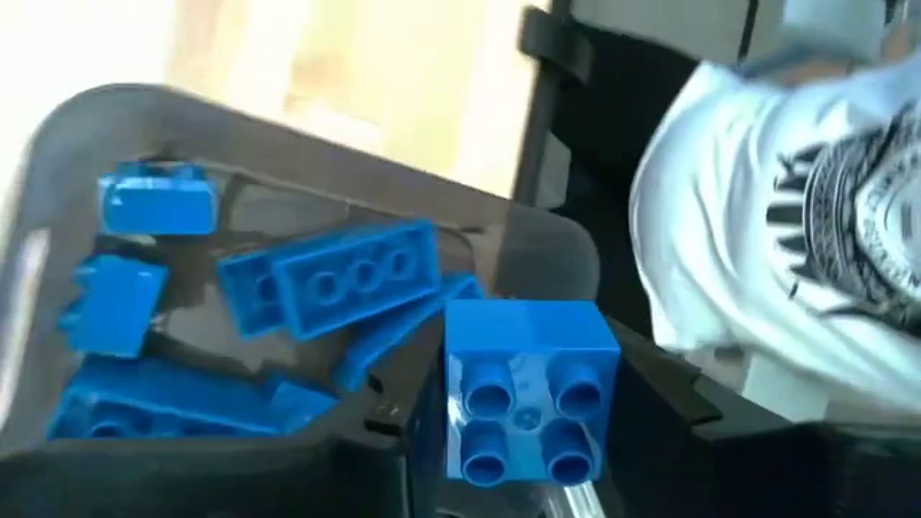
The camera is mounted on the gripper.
The real-world width of the square blue block seen at x=525, y=389 is close to 0.030 meters.
A straight line from the square blue block seen at x=525, y=389 to the white printed bag seen at x=806, y=216 would be 0.553 meters long.
The distance between the lens and the square blue block seen at x=525, y=389 is 0.086 meters.
